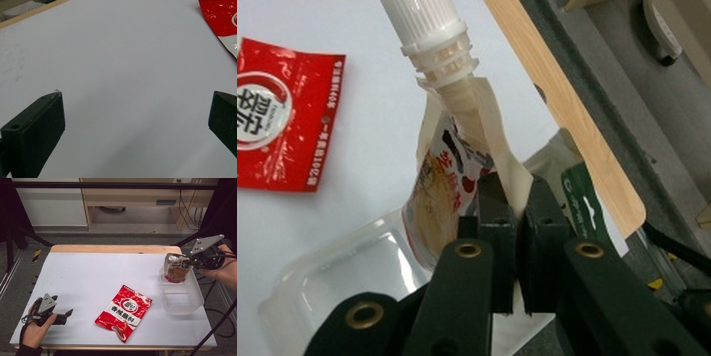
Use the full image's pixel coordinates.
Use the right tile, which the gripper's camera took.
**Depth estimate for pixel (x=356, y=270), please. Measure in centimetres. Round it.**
around 30 centimetres

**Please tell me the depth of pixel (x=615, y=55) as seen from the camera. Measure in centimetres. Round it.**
around 153 centimetres

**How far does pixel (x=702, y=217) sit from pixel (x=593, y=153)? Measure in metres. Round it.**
around 1.23 metres

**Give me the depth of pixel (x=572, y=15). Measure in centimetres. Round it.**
around 150 centimetres

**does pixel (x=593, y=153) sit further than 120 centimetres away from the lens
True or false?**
false

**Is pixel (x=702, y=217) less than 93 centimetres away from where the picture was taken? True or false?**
false

